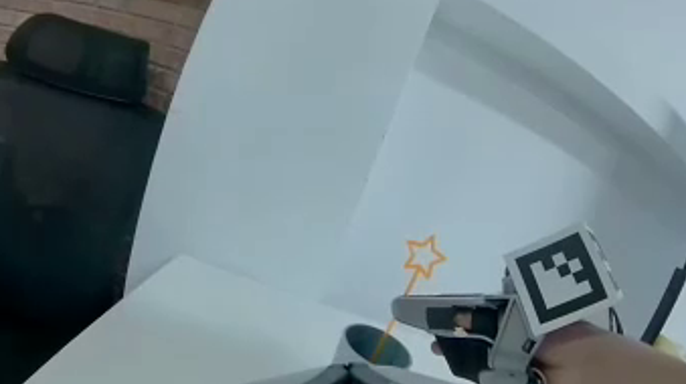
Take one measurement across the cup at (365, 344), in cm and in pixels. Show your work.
True span ≈ 7.2 cm
Endpoints: (341, 343), (406, 347)
Span in the image = √((406 − 341)² + (347 − 343)²) = 65 px
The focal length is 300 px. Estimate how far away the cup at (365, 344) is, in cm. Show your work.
Distance = focal length × true span ÷ span in the image = 300 × 7.2 ÷ 65 = 33.2 cm
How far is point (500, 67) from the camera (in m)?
0.696
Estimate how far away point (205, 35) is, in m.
0.503
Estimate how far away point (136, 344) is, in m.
0.311
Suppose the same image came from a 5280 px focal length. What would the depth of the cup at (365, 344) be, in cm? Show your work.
Distance = focal length × true span ÷ span in the image = 5280 × 7.2 ÷ 65 = 584.9 cm
